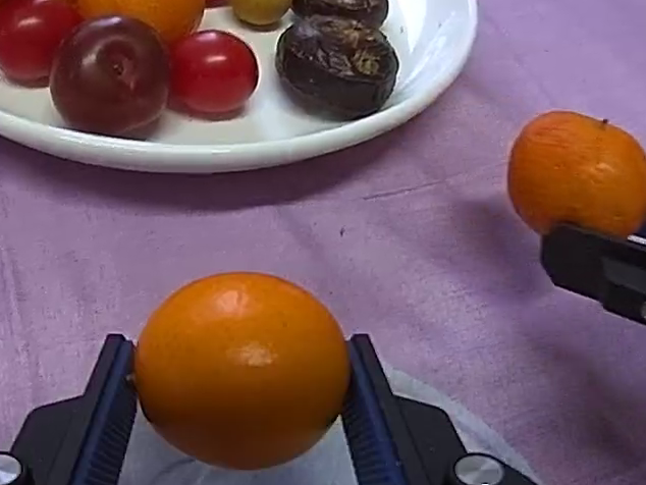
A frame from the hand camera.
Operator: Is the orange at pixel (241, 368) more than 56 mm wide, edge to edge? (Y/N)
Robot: N
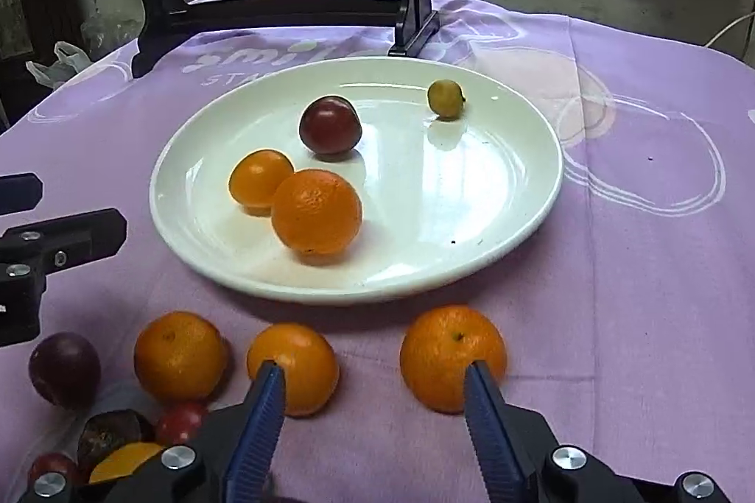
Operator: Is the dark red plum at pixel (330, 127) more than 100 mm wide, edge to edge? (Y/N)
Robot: N
